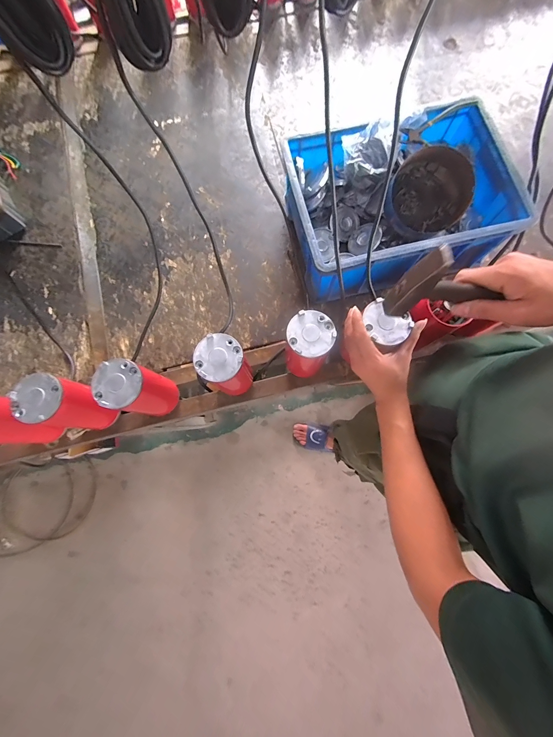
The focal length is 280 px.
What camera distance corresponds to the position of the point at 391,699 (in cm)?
111.6

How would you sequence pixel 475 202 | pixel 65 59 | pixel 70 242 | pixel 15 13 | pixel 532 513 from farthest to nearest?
1. pixel 70 242
2. pixel 475 202
3. pixel 65 59
4. pixel 15 13
5. pixel 532 513

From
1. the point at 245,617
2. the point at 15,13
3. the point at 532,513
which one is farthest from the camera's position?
the point at 245,617

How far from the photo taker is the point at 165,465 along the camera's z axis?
54.40 inches

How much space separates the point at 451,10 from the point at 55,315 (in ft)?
4.488

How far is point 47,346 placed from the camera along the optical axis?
0.628m

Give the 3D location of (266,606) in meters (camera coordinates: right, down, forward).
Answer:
(-0.044, 1.026, 1.223)

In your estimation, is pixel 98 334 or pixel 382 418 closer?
pixel 382 418

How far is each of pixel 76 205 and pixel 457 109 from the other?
2.834 ft

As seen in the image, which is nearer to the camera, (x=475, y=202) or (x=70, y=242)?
(x=475, y=202)

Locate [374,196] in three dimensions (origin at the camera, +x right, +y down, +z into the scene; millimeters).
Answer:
(204, -356, 588)

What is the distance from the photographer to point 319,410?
1.365 m

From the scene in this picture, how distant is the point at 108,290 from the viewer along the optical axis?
648 mm

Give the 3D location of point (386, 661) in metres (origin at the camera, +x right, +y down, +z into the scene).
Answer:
(0.439, 1.167, 1.129)

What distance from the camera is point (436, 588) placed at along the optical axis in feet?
0.988

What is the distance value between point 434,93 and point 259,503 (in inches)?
60.51

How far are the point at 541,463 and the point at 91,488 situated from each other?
1.664 metres

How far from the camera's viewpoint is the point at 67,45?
0.344 m

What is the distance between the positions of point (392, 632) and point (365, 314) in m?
1.422

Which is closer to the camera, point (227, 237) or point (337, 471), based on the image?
point (227, 237)

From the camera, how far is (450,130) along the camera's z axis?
1.981ft

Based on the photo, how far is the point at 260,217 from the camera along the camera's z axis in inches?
26.98

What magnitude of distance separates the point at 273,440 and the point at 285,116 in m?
1.185
